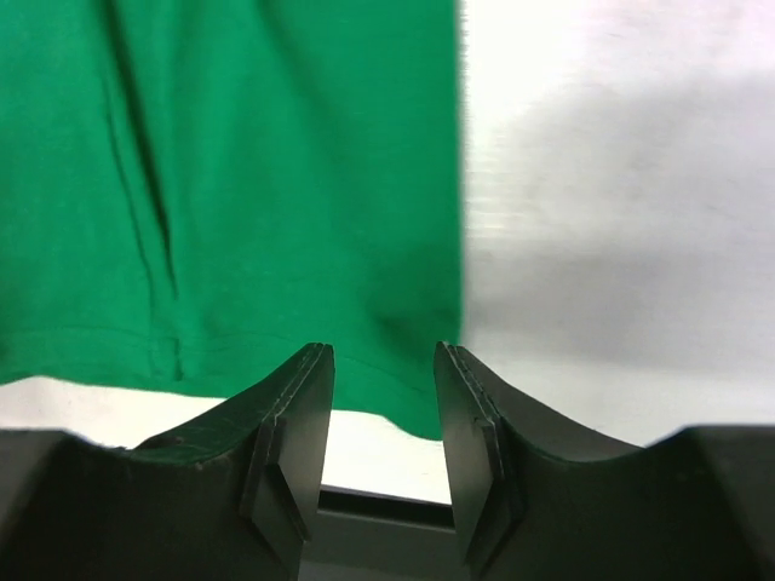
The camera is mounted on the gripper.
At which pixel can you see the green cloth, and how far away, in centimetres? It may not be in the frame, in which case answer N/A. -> <242, 182>, 17.6 cm
